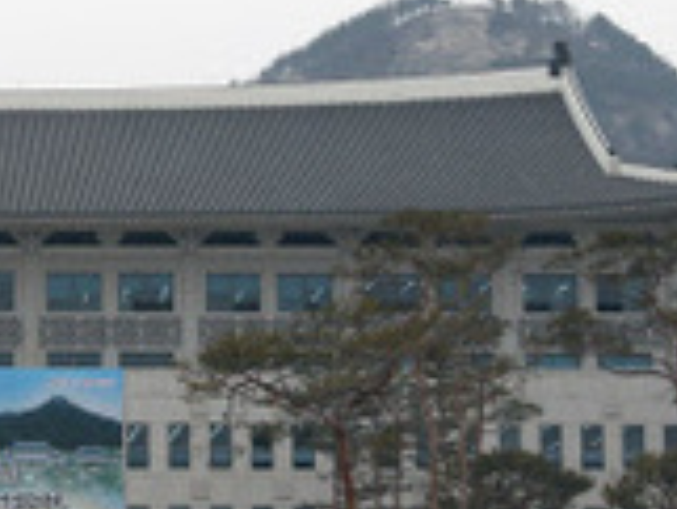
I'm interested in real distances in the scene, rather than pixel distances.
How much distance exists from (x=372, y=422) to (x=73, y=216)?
10.0 m

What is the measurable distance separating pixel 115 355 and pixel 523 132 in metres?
10.9

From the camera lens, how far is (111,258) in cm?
6264

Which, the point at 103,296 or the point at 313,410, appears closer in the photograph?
the point at 313,410

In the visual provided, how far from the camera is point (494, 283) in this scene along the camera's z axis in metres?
63.9

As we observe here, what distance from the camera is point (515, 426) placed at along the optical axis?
5830 cm

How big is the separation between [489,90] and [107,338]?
448 inches

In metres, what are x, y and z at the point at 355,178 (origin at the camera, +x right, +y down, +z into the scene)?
(0.36, -1.69, 63.40)

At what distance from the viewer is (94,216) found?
198 ft

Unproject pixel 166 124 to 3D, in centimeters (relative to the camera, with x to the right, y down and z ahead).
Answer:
(-399, -303, 6533)

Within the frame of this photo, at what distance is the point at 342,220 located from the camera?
200 feet

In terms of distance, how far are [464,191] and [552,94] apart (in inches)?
191

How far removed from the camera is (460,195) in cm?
6258

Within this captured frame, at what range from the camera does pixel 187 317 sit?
207 ft

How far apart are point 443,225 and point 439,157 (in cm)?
1713

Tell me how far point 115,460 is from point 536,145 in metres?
18.2

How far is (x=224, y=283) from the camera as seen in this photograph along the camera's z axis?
63302 mm

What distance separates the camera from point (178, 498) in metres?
61.6

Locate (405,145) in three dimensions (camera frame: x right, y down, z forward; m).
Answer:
(1.51, -2.50, 65.10)

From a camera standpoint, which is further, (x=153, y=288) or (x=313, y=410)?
(x=153, y=288)
